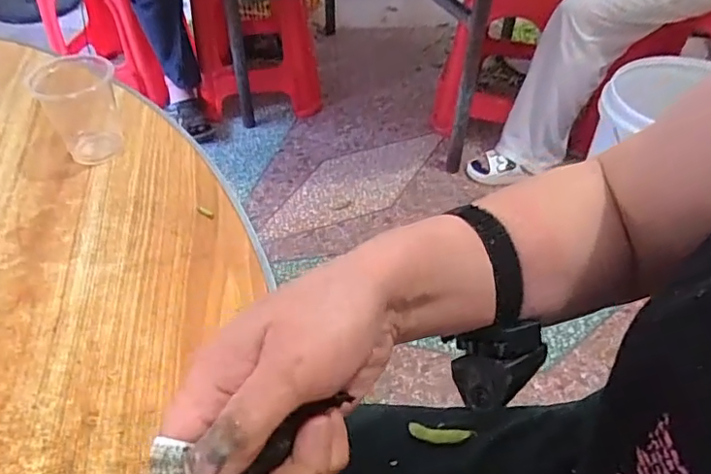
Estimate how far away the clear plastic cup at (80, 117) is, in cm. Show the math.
Endpoints: (80, 54), (80, 165)
Actual size ≈ 9.0 cm
Size in pixels = 165 - 54 = 111 px
Focal length ≈ 560 px
Distance = focal length * actual size / size in pixels = 560 * 9.0 / 111 = 45.4 cm
